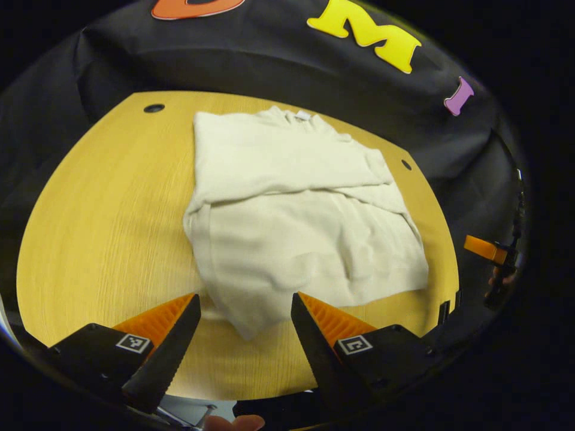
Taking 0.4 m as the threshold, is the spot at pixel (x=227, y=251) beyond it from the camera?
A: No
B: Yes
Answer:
A
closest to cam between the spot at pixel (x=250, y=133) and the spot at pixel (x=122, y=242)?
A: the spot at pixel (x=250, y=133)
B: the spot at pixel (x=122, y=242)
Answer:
B
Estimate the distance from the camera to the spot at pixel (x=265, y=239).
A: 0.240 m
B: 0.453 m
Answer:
A
